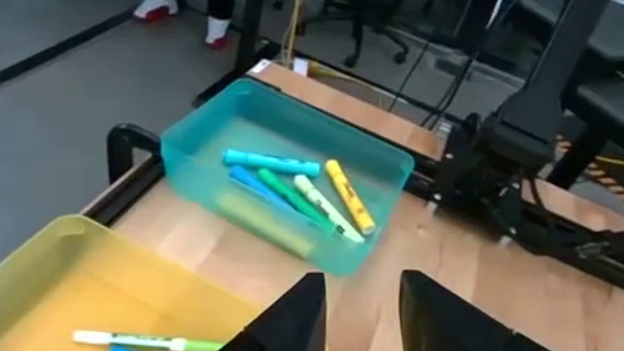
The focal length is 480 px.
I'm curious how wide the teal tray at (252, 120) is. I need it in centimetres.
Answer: 26.9 centimetres or so.
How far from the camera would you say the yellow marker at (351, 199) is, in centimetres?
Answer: It's about 59.3 centimetres away.
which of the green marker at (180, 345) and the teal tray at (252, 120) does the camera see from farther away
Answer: The teal tray sits farther back.
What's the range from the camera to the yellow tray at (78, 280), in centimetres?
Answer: The camera is 43.6 centimetres from the yellow tray at (78, 280).
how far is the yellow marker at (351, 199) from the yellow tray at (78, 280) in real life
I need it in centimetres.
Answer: Roughly 31.4 centimetres in a straight line.
